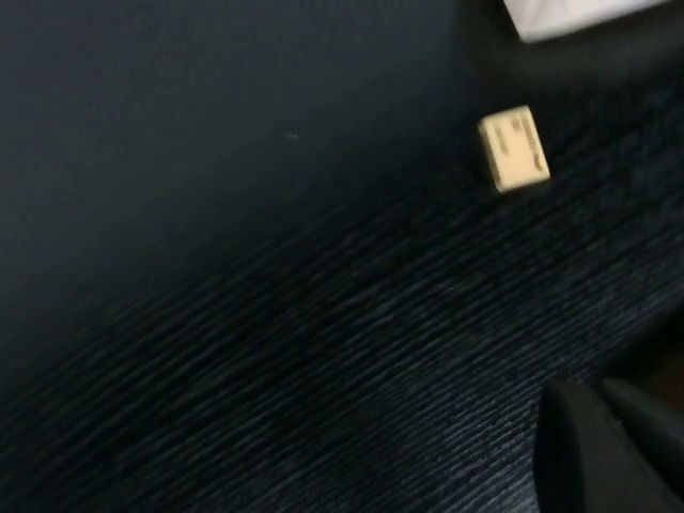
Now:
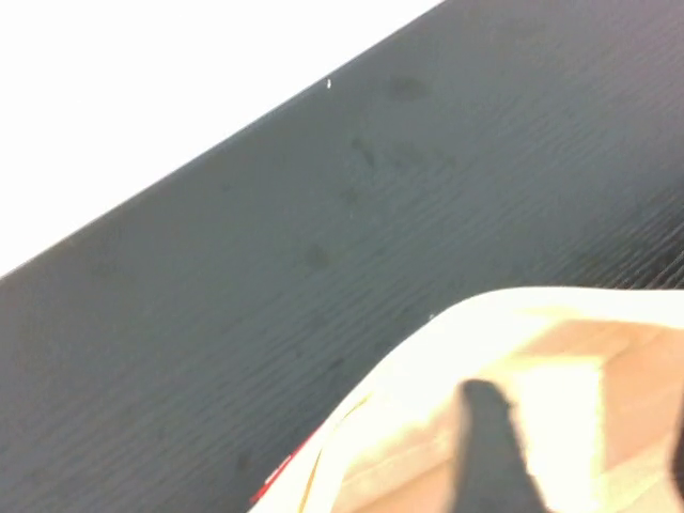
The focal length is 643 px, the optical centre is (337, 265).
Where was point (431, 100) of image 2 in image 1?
out of view
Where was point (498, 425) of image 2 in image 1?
on the gripper
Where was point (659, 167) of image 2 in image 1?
out of view
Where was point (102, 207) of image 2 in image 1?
out of view
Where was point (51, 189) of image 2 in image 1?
out of view
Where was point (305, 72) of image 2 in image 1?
out of view
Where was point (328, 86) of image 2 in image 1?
out of view
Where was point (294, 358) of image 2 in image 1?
out of view
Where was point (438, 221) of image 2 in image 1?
out of view
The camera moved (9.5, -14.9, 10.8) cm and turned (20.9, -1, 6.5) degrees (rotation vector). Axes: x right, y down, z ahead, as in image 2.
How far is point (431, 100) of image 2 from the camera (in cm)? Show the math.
Same point in image 1: out of view, so can't triangulate
Depth ≈ 35.9 cm
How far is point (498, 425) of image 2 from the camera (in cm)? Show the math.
Same point in image 1: it moves with the camera, so can't triangulate
Depth ≈ 9.4 cm
